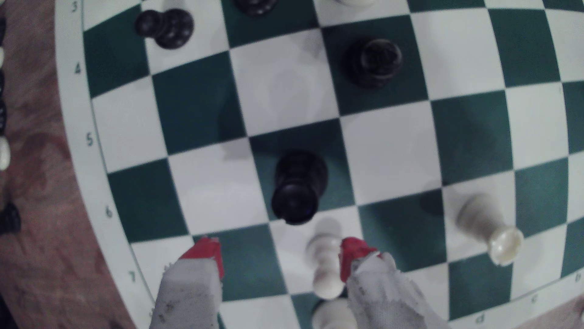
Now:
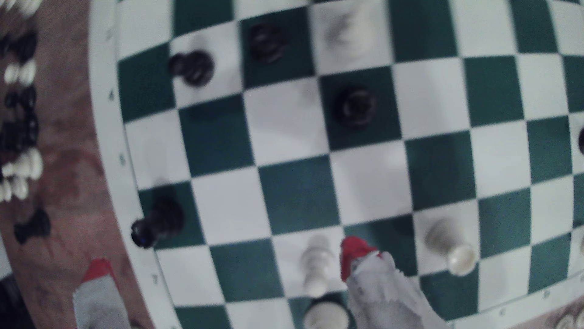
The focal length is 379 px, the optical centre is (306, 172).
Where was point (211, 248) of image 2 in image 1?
[195, 238]
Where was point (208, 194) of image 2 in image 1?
[189, 173]
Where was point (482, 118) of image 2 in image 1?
[517, 75]
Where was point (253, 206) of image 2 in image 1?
[245, 186]
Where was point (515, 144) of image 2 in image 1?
[551, 108]
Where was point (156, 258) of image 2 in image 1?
[132, 252]
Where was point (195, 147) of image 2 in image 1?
[172, 117]
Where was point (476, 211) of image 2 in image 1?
[512, 184]
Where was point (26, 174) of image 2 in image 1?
out of view
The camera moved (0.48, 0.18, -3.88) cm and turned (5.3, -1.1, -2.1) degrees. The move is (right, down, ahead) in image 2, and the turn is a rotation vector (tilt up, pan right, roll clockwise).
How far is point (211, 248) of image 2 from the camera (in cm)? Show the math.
In image 1: (195, 238)
Lens distortion: too large to triangulate
Estimated depth ≈ 19.9 cm
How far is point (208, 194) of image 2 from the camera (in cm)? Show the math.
In image 1: (189, 173)
Lens distortion: too large to triangulate
Estimated depth ≈ 19.5 cm
